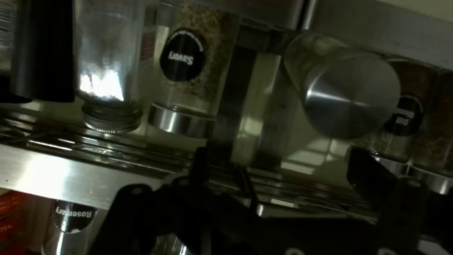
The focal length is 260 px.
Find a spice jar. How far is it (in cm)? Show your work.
Location: (195, 56)
Edge pixels: (159, 61), (224, 78)
Apparent size = sqrt((224 - 159)^2 + (78 - 61)^2) = 67 px
True size ≈ 4.2 cm
Distance from the camera = focal length * true size / apparent size = 260 * 4.2 / 67 = 16.3 cm
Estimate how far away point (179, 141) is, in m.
0.236
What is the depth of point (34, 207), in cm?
22.5
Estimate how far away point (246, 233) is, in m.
0.079
